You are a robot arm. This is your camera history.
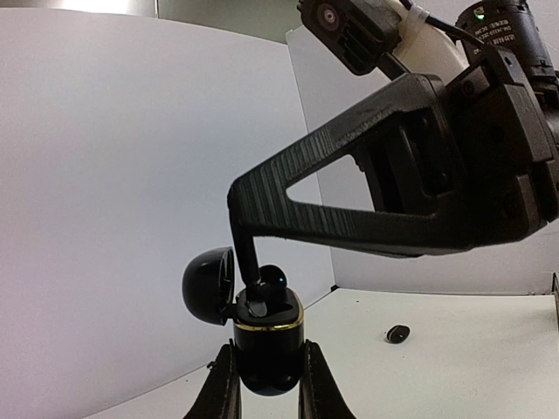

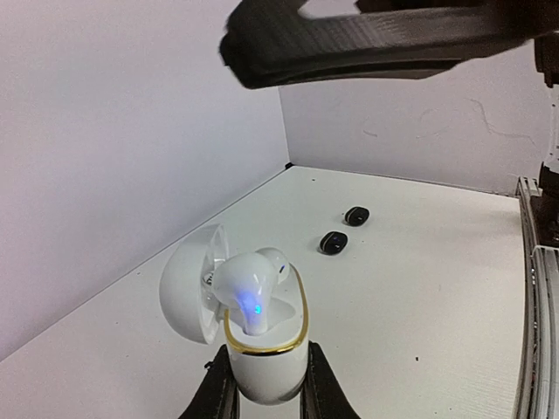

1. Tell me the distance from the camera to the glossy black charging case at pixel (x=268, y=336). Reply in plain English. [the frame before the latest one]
Close to 8.1 cm.
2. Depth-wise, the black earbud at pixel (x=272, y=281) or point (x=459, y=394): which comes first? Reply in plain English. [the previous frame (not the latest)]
The black earbud at pixel (x=272, y=281) sits closer.
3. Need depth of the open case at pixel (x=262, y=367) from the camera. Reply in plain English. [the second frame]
It's roughly 6.3 cm from the lens.
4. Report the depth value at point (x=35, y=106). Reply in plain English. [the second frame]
It's about 39.6 cm away.
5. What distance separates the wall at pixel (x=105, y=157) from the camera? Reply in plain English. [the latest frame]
About 53.1 cm.
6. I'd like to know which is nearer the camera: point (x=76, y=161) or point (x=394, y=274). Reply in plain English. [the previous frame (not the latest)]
Point (x=76, y=161) sits closer.
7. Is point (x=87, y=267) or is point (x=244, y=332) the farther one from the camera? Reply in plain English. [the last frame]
point (x=87, y=267)
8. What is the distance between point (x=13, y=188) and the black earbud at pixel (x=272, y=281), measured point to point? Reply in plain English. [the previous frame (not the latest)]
It's about 58.7 cm.
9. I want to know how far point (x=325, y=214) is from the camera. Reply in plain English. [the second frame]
Approximately 67.3 cm.
